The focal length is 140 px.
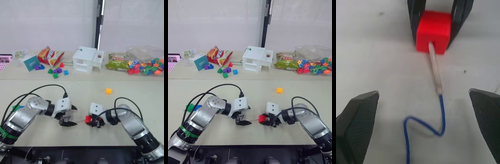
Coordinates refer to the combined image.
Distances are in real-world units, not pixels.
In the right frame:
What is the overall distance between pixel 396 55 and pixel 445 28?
0.055 m

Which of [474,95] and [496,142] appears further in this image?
[474,95]

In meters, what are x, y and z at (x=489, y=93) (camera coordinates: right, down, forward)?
(0.044, 0.007, 0.085)

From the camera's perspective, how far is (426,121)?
0.114 metres

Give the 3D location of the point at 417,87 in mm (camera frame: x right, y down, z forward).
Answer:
(0, 5, 126)

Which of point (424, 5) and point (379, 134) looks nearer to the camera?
point (379, 134)

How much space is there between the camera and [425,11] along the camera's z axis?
128mm

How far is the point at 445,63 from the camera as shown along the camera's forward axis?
13.6cm

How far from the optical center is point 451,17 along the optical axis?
0.124 metres

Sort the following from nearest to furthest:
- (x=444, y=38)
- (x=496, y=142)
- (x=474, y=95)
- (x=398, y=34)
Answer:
(x=496, y=142)
(x=474, y=95)
(x=444, y=38)
(x=398, y=34)

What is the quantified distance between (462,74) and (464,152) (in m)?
0.067

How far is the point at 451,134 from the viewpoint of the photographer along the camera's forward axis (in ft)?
0.358

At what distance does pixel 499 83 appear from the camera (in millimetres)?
128

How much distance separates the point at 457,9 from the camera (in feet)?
0.384

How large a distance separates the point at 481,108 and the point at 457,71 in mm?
53

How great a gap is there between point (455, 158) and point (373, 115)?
0.069 m

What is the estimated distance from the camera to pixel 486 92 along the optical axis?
0.087 metres

